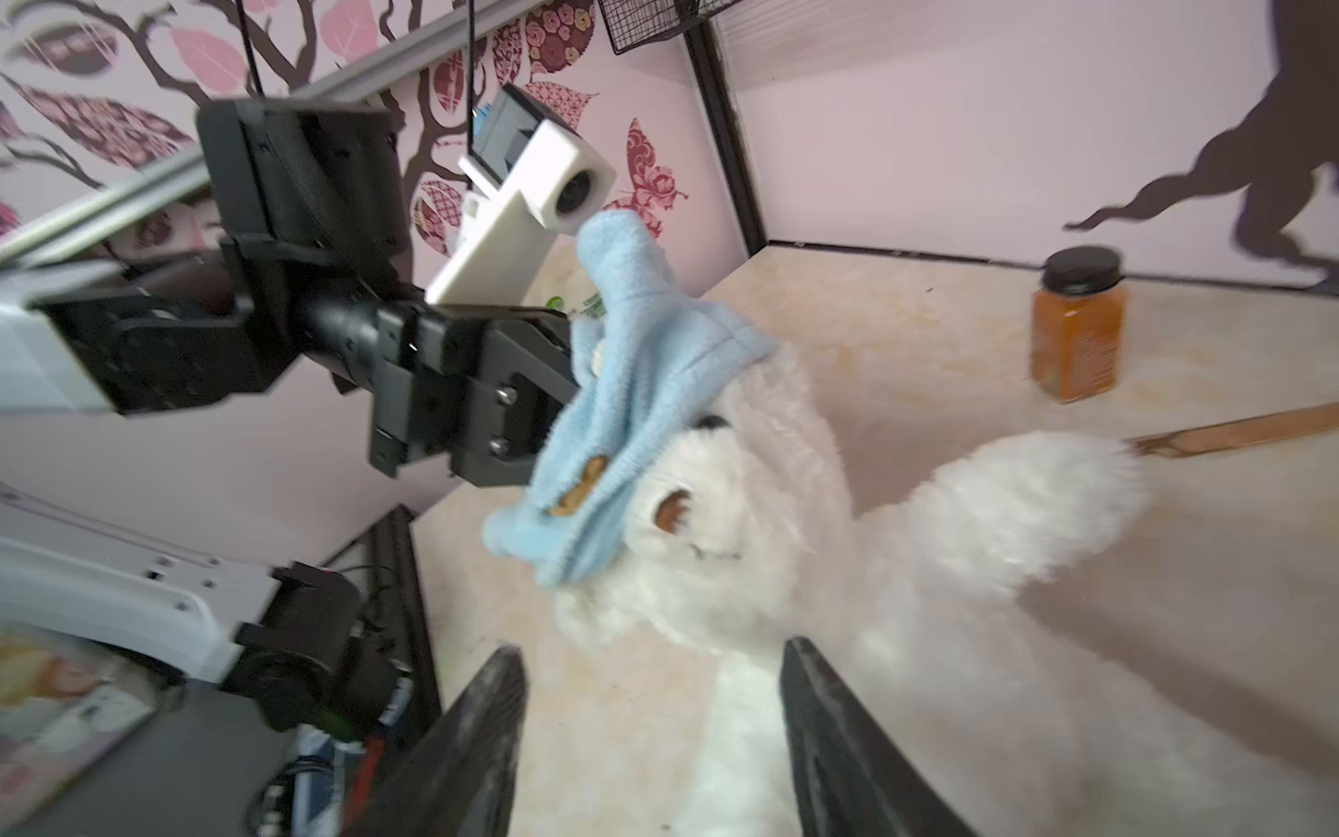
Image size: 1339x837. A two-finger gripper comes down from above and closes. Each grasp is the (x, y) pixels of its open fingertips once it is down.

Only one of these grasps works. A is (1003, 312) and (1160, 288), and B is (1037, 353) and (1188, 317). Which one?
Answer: A

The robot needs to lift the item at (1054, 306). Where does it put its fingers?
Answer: [[1010, 314], [1150, 286]]

